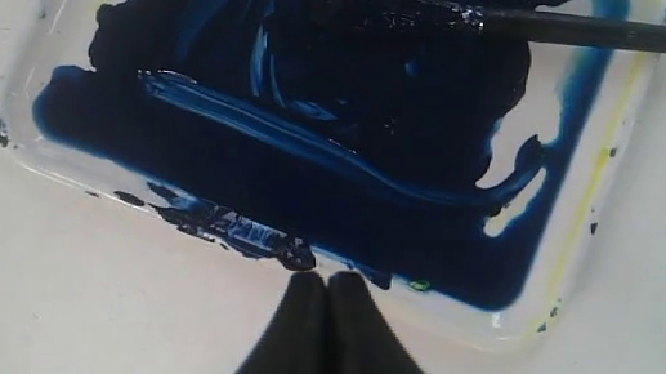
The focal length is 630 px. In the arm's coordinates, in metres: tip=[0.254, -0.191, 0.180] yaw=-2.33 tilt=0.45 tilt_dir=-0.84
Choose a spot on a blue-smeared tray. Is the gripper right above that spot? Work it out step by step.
Blue-smeared tray: at (441, 168)
Where the gripper would land: (308, 255)
Offset right in the picture ≈ 0.060 m
Offset up in the picture ≈ 0.039 m
Picture right, in the arm's axes = (cos(yaw), sin(yaw)) = (cos(-2.33), sin(-2.33)) = (-0.688, -0.725)
Picture up, in the arm's axes = (-sin(yaw), cos(yaw)) = (0.725, -0.688)
Move = offset right × picture right + offset up × picture up = 0.060 × (-0.688, -0.725) + 0.039 × (0.725, -0.688) = (-0.013, -0.070) m
Goal = tip + move = (0.254, -0.191) + (-0.013, -0.070) = (0.241, -0.261) m
Length of the move = √((-0.013)² + (-0.070)²) = 0.071 m
Lined up (within 0.02 m)? 0.071 ≥ 0.02, so no
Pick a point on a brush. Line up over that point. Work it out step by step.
Brush: at (352, 9)
Where the gripper would land: (308, 255)
Offset right in the picture ≈ 0.019 m
Offset up in the picture ≈ 0.111 m
Picture right, in the arm's axes = (cos(yaw), sin(yaw)) = (cos(-2.33), sin(-2.33)) = (-0.688, -0.725)
Picture up, in the arm's axes = (-sin(yaw), cos(yaw)) = (0.725, -0.688)
Move = offset right × picture right + offset up × picture up = 0.019 × (-0.688, -0.725) + 0.111 × (0.725, -0.688) = (0.067, -0.090) m
Goal = tip + move = (0.254, -0.191) + (0.067, -0.090) = (0.321, -0.281) m
Length of the move = √(0.067² + (-0.090)²) = 0.112 m
Lined up before moving (within 0.02 m)? 0.112 ≥ 0.02, so no
